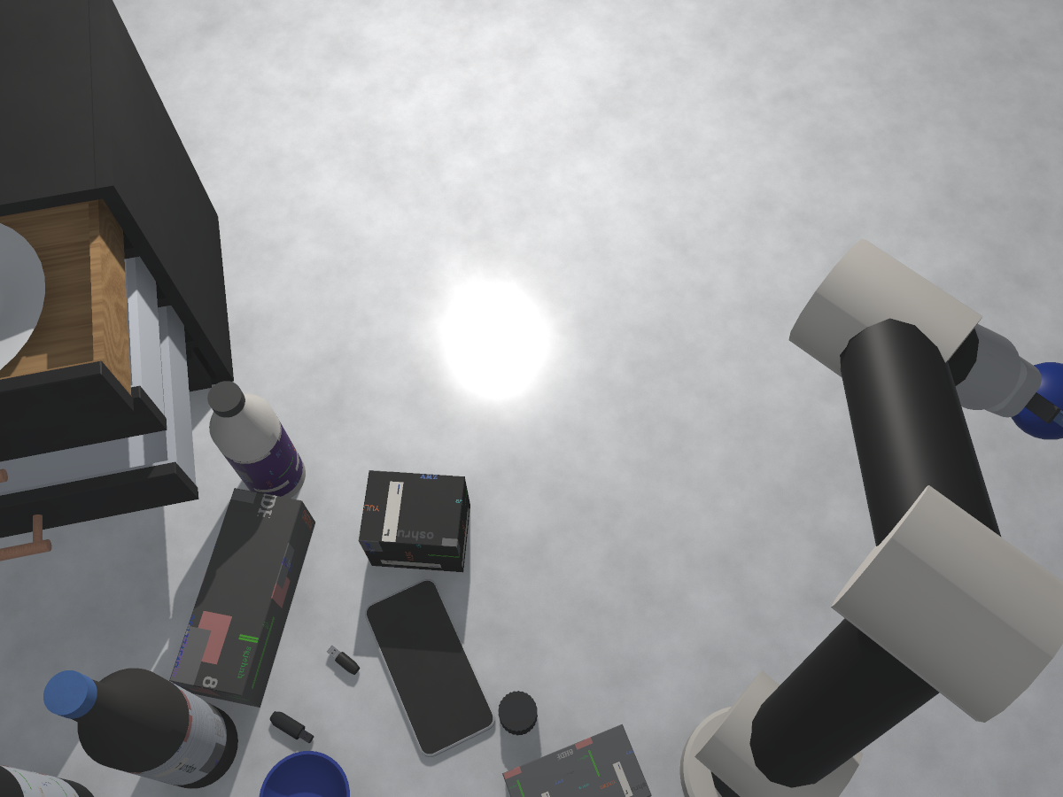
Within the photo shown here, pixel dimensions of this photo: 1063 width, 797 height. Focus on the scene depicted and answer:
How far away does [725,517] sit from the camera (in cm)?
107.8

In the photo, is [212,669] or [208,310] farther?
[208,310]

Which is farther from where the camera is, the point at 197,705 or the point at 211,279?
the point at 211,279

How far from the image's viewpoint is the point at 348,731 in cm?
99.3

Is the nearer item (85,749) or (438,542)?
(85,749)

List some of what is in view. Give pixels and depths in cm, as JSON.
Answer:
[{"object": "bottle", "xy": [254, 441], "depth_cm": 96.2}, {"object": "phone", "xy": [430, 668], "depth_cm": 100.9}]

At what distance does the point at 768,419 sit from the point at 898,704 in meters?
0.53

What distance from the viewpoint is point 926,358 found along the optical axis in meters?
0.67

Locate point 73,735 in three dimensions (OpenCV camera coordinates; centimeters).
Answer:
(-43.6, 32.0, 99.4)

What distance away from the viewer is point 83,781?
977 millimetres

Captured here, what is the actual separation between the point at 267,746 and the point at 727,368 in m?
0.61

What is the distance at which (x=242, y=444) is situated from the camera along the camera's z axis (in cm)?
96.0

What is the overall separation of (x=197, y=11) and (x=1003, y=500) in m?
1.16

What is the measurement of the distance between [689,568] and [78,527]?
63.0 centimetres

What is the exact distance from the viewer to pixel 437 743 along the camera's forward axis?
97.9 cm

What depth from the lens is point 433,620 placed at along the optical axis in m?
1.03

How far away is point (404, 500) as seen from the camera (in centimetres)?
99.9

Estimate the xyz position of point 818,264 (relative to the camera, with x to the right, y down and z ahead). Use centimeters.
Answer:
(33.1, -15.5, 120.6)
